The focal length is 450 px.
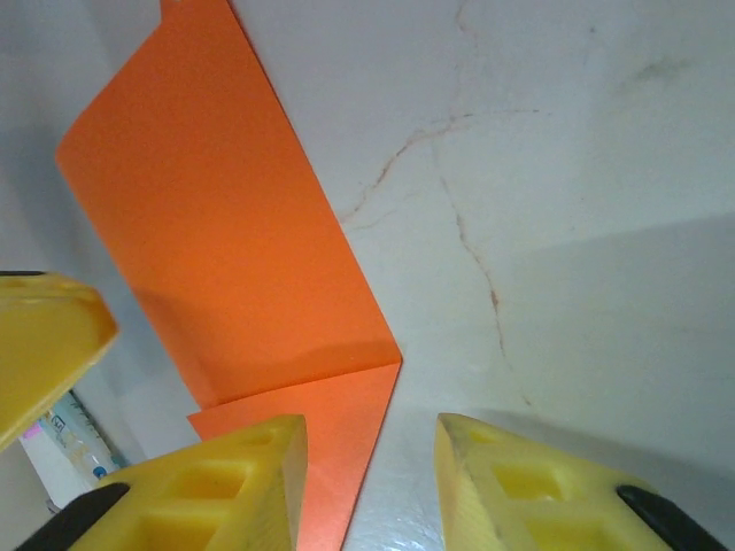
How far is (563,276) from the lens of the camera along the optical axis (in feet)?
0.261

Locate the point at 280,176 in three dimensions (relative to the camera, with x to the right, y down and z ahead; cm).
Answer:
(-2.1, -2.5, 11.2)

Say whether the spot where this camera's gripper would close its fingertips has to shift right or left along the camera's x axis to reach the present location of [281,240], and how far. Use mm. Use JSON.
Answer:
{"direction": "left", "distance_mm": 23}

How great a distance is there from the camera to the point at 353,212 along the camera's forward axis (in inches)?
4.07

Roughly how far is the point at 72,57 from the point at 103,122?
24 mm

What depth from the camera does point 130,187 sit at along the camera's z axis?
0.159m

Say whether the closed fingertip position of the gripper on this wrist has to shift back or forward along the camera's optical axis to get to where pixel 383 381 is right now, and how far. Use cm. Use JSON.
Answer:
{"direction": "forward", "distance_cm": 2.2}

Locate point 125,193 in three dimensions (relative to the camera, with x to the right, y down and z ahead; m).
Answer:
(-0.087, -0.030, 0.162)

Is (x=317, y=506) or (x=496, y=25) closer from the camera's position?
(x=496, y=25)

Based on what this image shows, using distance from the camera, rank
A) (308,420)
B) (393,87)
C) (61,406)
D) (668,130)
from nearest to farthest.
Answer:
(668,130), (393,87), (308,420), (61,406)

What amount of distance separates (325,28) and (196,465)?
0.277ft

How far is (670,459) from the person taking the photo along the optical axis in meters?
0.079

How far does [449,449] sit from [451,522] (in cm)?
1.3

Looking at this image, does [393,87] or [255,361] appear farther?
[255,361]

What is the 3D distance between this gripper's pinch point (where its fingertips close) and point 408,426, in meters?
0.026

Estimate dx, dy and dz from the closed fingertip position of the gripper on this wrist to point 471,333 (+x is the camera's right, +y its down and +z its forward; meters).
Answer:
(0.021, -0.021, 0.001)

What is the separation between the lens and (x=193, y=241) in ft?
0.479

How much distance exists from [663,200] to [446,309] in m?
0.045

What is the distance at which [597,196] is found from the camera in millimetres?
72

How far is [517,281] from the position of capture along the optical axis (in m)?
0.085

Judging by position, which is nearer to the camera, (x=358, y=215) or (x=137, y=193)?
(x=358, y=215)

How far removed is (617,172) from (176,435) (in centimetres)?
22.4

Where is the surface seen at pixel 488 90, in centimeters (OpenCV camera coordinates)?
(2.1, -3.1, 7.6)

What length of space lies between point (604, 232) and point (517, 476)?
0.138 ft

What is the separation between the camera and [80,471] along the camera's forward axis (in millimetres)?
314

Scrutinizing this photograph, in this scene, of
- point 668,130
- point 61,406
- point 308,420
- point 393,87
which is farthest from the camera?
point 61,406

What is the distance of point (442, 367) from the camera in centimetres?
10.3
